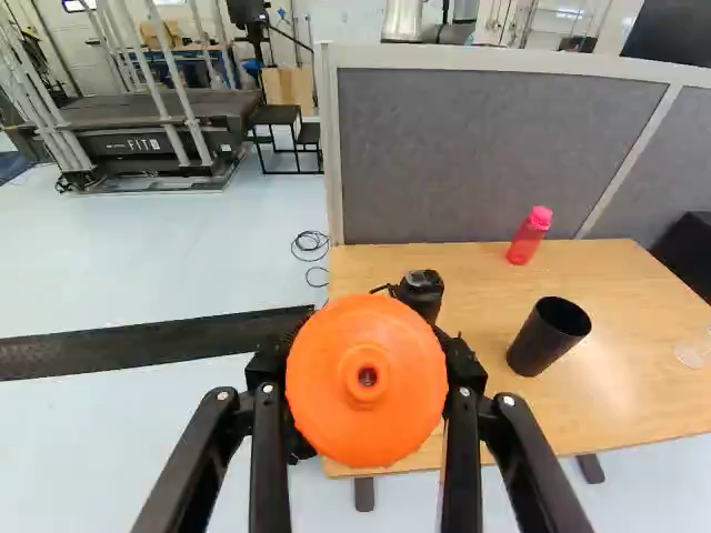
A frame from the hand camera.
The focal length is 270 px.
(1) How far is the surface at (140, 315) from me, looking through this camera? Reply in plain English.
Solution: The surface at (140, 315) sits about 145 centimetres away.
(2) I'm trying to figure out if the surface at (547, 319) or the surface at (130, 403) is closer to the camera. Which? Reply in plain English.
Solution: That's the surface at (547, 319).
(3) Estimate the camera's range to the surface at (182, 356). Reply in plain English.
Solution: Close to 128 centimetres.
